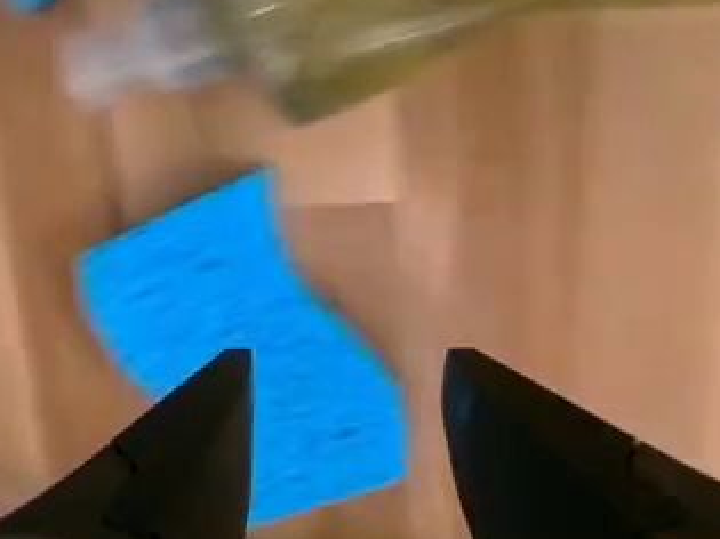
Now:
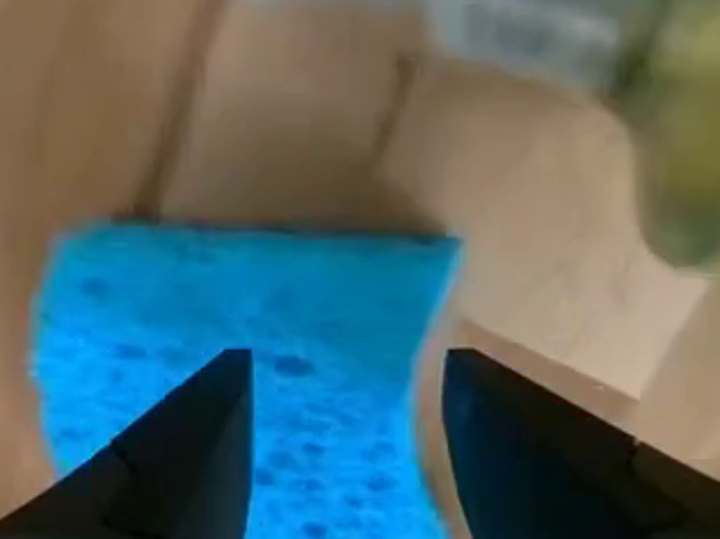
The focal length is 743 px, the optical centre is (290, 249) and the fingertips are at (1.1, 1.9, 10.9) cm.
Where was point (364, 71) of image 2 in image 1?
[180, 112]
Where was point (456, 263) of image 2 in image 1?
[270, 176]
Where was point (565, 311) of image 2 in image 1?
[339, 175]
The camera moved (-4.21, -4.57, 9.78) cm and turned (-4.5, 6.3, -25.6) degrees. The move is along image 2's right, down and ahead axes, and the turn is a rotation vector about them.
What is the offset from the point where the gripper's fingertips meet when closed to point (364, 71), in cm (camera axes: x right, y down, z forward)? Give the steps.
Match in image 1: (180, 112)
Lens distortion: small
Without the rotation = (180, 112) rotated by (4.5, -6.3, 25.6) degrees = (181, -5)
Shift in x = 181 - 364 = -183 px
Pixels from centre = 181 - 290 = -109 px
Depth = (focal length * move right - pixels from centre * move ahead) / shift = (743 * (-4.21) - (-109) * 9.78) / (-183) = (-3128.03 - (-1066.02)) / (-183) = -2062.01 / (-183) = 11.3 cm
Right of the camera = (x - centre x) * depth / focal length = (364 - 290) * 11.3 / 743 = 1.1 cm
Down from the camera = (y - centre y) * depth / focal length = (71 - 249) * 11.3 / 743 = -2.7 cm
Offset = (right, down, depth) - fingertips = (1.1, -2.7, 11.3) - (1.1, 1.9, 10.9) = (0.0, -4.6, 0.4) cm
Would the fingertips close on that exact spot? no
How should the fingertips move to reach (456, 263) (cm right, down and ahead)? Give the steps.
Match in image 1: (270, 176)
Lens distortion: small
Without the rotation = (270, 176) rotated by (4.5, -6.3, 25.6) degrees = (237, 98)
Shift in x = 237 - 456 = -219 px
Pixels from centre = 237 - 290 = -53 px
Depth = (focal length * move right - pixels from centre * move ahead) / shift = (743 * (-4.21) - (-53) * 9.78) / (-219) = (-3128.03 - (-518.34)) / (-219) = -2609.69 / (-219) = 11.9 cm
Right of the camera = (x - centre x) * depth / focal length = (456 - 290) * 11.9 / 743 = 2.7 cm
Down from the camera = (y - centre y) * depth / focal length = (263 - 249) * 11.9 / 743 = 0.2 cm
Offset = (right, down, depth) - fingertips = (2.7, 0.2, 11.9) - (1.1, 1.9, 10.9) = (1.6, -1.7, 1.0) cm
Would the fingertips close on that exact spot? maybe
